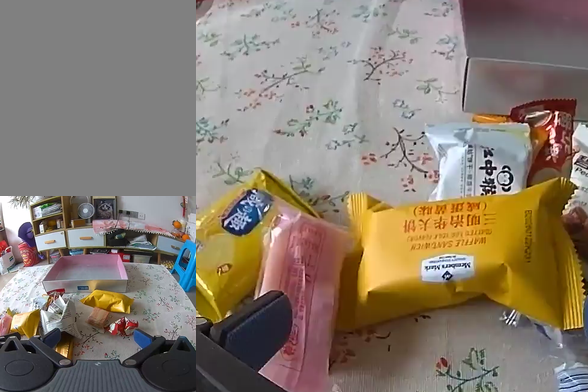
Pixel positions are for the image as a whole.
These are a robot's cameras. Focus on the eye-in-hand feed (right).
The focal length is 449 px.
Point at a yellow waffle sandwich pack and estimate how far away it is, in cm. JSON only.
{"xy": [468, 258], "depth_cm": 18.9}
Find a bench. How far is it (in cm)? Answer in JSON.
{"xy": [295, 72], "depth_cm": 36.1}
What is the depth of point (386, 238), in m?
0.207
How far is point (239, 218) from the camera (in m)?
0.227
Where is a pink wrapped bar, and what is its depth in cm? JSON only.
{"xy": [303, 288], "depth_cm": 19.1}
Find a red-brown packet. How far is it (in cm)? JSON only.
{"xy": [550, 138], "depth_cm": 27.2}
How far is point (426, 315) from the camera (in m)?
0.218
